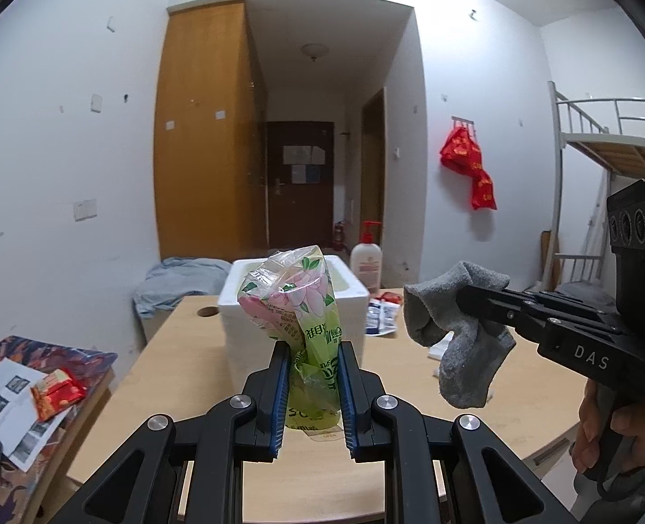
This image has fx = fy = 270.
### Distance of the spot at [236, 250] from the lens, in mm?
1798 millimeters or so.

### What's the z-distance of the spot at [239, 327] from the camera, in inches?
11.6 inches or so.

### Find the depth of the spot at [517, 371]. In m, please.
Around 0.376 meters.

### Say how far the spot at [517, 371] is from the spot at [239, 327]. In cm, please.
Roughly 47.6 centimeters in a straight line.

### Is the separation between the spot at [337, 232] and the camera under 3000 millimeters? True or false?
false

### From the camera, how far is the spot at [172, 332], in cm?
About 51.5 centimeters from the camera.

